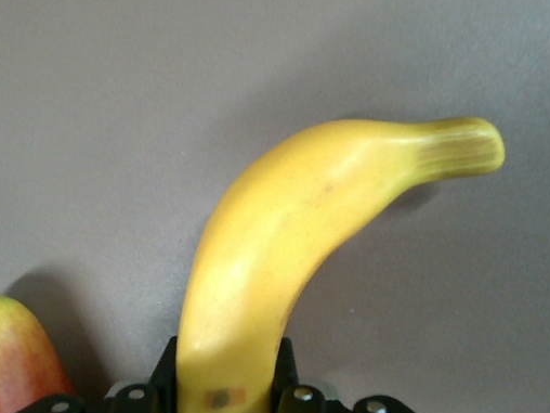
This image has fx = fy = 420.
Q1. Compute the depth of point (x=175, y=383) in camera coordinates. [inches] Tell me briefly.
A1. Looks like 5.1 inches.

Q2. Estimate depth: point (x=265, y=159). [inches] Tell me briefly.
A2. 5.1 inches, roughly.

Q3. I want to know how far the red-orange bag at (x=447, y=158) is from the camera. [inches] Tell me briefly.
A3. This image doesn't seem to have a red-orange bag in it.

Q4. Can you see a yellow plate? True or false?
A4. false

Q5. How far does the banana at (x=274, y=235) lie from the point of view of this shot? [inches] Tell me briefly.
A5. 4.7 inches from the camera.

